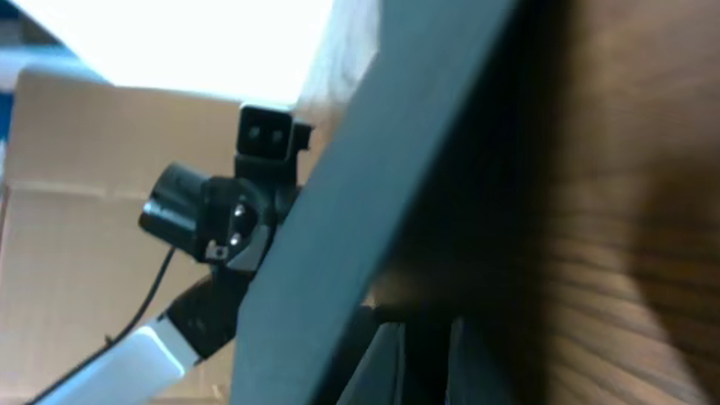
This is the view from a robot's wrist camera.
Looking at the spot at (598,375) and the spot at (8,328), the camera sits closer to the spot at (598,375).
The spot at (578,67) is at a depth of 11 centimetres.
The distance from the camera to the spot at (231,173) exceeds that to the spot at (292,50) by 29 centimetres.
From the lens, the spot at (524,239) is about 13 centimetres away.
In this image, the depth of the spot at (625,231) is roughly 9 centimetres.
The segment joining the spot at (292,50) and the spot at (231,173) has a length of 37 centimetres.
